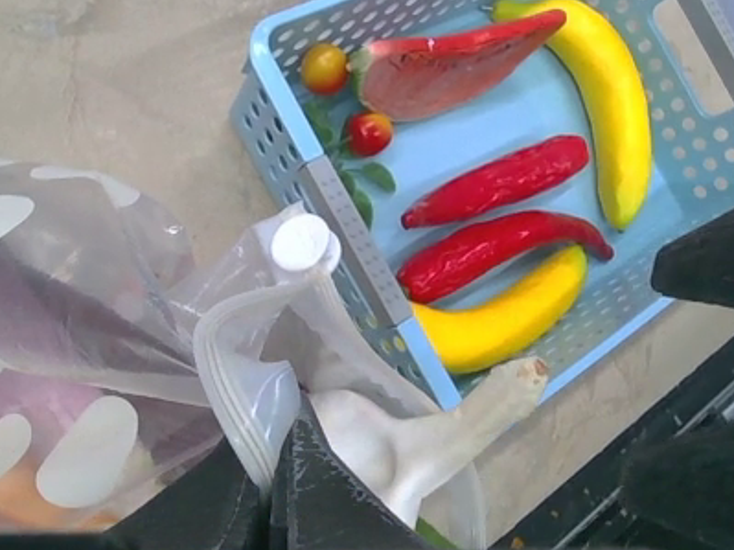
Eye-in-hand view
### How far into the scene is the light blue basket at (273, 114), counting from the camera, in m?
Somewhere near 0.324 m.

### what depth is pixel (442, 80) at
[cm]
The camera is 40.3 cm from pixel (442, 80).

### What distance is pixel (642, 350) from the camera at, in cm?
That's 47.7 cm.

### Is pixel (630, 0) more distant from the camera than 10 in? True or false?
true

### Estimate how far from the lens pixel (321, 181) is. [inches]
12.0 in.

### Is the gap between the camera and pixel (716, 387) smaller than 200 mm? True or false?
false

